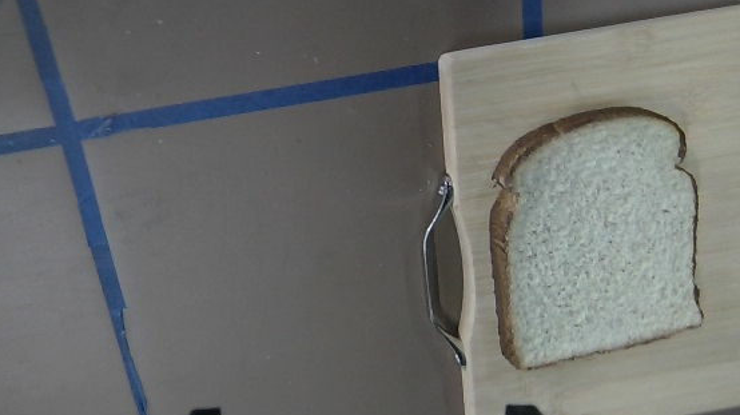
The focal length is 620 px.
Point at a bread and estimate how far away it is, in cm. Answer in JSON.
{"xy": [596, 210], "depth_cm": 32.5}
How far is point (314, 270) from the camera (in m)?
0.345
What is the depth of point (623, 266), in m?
0.341
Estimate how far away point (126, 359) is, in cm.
35.6
